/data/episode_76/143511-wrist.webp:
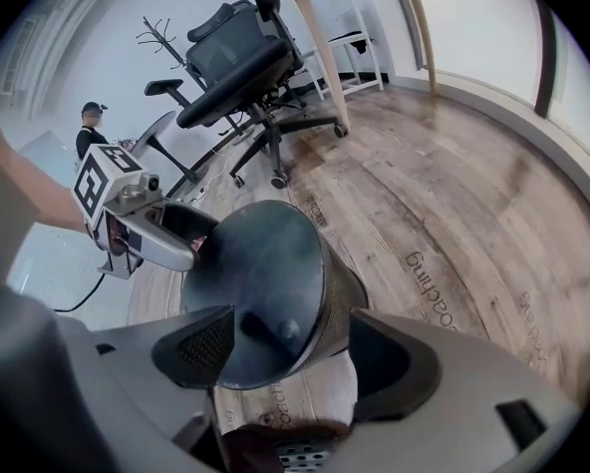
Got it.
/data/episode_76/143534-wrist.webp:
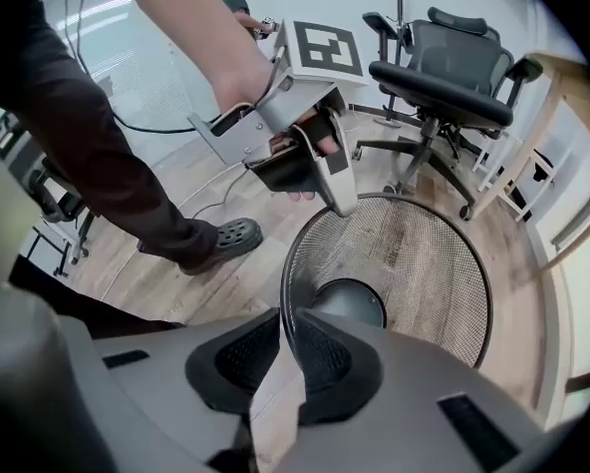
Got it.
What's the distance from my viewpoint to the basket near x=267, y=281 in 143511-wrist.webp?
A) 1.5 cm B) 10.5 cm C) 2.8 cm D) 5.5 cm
B
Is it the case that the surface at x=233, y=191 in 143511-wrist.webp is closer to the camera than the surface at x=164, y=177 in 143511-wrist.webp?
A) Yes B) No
A
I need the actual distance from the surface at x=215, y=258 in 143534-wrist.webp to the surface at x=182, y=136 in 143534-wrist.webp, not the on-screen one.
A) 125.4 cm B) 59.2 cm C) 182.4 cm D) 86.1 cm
C
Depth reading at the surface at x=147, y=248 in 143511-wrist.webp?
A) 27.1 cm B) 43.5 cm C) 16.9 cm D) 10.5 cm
D
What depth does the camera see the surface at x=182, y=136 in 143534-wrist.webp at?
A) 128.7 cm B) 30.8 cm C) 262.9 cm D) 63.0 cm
A
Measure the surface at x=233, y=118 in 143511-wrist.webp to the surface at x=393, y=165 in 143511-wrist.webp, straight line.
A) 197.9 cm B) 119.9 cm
A
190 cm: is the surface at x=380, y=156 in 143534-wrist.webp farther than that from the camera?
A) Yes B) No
B
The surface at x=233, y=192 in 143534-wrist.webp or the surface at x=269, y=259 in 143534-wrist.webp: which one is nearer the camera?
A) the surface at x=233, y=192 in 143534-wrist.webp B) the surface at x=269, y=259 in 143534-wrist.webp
B
